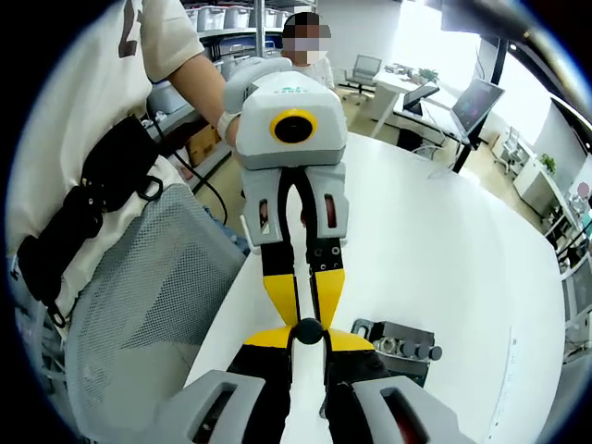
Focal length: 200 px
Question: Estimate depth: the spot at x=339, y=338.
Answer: 9.3 centimeters

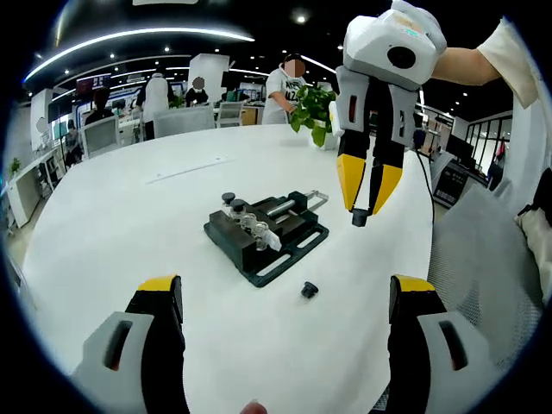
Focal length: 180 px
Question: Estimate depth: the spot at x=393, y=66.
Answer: 9.6 centimeters

